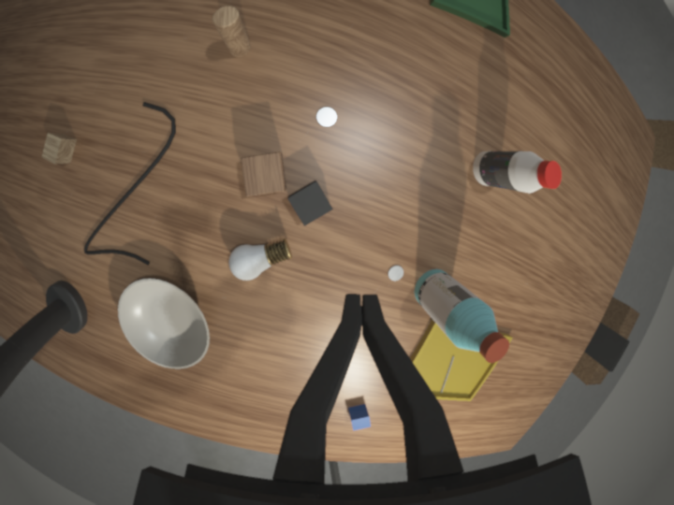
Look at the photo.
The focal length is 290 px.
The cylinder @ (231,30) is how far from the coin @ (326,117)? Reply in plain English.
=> Straight line: 14.7 centimetres.
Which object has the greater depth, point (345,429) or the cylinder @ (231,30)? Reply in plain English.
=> Point (345,429).
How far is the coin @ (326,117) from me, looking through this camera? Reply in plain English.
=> I'd say 30.6 centimetres.
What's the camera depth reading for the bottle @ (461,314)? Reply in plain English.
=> The bottle @ (461,314) sits about 27.9 centimetres away.
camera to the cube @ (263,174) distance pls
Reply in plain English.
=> Looks like 27.9 centimetres.
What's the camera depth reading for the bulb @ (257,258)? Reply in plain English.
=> 31.0 centimetres from the camera.
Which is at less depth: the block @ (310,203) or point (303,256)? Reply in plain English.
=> It's the block @ (310,203).
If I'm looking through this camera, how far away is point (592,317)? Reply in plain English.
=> Somewhere near 49.9 centimetres.
